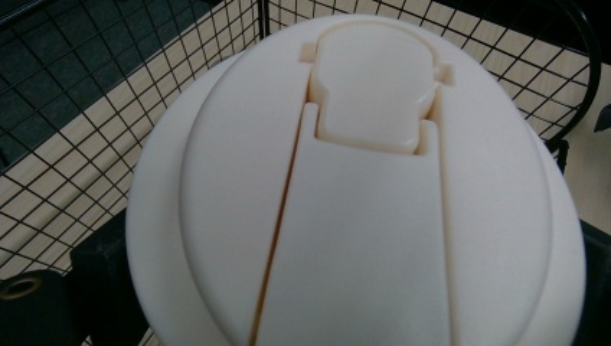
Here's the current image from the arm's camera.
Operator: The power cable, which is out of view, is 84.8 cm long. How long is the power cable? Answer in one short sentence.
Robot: The power cable is 84.8 cm long.
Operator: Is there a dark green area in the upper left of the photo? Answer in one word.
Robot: Yes
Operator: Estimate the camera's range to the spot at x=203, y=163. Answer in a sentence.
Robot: It's about 6.1 centimeters away.
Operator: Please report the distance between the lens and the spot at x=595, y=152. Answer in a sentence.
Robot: It's 29.6 centimeters away.
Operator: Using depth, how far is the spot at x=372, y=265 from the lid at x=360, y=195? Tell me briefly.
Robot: 1.2 centimeters or so.
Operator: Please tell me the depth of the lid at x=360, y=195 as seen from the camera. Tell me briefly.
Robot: Estimated at 5.6 centimeters.
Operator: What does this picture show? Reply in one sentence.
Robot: A close view of a round, cream-white plastic lid with a raised flap, in front of black wire mesh.
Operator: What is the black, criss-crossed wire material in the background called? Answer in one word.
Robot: Mesh
